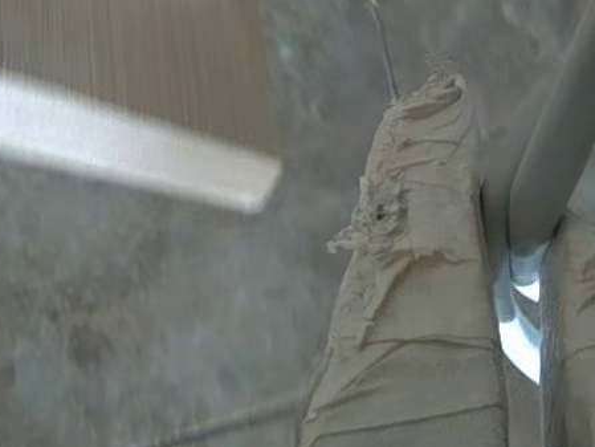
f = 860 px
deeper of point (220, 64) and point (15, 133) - point (220, 64)
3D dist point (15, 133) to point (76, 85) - 0.9 inches
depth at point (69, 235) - 21.6 inches
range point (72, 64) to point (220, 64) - 2.8 inches
